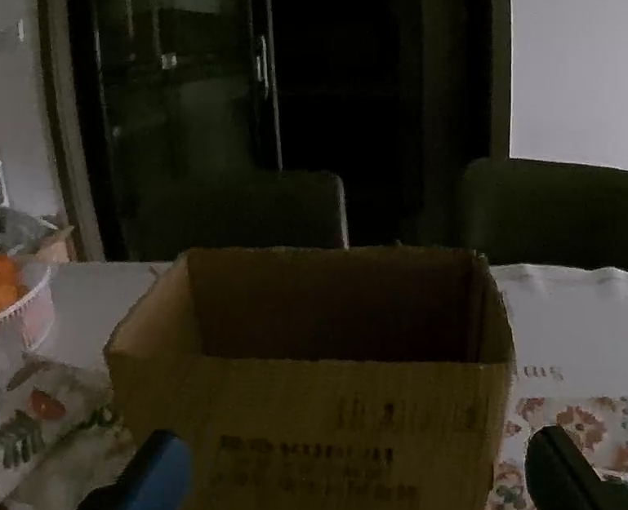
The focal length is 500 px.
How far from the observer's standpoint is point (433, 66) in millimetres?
1533

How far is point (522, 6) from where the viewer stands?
1205 mm

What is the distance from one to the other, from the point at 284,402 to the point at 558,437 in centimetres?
18.0

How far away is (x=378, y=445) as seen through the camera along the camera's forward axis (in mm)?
258

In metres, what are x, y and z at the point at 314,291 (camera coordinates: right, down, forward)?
(0.000, 0.028, 0.386)

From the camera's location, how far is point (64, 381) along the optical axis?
1.354 ft

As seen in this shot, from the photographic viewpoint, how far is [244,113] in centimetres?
160.9

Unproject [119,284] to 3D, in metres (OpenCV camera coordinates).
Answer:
(-0.294, 0.040, 0.721)

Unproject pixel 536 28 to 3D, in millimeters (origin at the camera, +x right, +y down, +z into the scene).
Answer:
(610, -654, 1221)

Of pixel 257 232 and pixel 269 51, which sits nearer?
pixel 257 232

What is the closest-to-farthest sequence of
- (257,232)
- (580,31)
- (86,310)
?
(86,310), (257,232), (580,31)

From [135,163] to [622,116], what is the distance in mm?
1645

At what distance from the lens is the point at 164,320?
0.35m

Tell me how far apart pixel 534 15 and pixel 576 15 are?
0.13 metres

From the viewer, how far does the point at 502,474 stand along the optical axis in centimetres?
33.5

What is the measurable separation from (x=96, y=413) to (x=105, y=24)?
62.26 inches

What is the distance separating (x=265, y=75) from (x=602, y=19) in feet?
3.42

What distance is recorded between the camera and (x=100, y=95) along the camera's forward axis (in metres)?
1.67

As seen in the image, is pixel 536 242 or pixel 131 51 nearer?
pixel 536 242

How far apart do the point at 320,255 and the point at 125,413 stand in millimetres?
179

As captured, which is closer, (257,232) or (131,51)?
(257,232)

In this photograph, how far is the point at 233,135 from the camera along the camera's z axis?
1.65m

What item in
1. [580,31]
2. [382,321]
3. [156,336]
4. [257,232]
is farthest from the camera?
[580,31]
